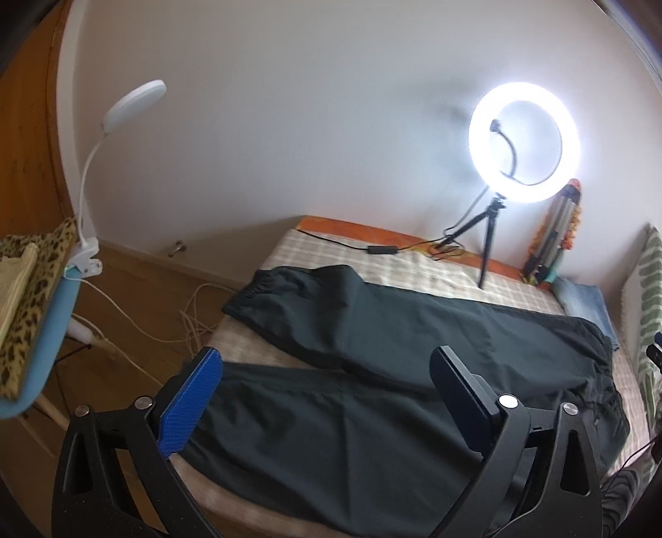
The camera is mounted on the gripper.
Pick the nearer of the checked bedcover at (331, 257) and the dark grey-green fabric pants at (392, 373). The dark grey-green fabric pants.
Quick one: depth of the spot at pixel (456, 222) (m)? ~0.579 m.
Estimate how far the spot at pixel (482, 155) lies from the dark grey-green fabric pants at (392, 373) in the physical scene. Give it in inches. ~16.8 in.
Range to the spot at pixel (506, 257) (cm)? ~58.6 cm.
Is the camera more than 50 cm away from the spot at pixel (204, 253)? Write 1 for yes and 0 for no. 1
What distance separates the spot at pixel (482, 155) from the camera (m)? ~0.389 m.
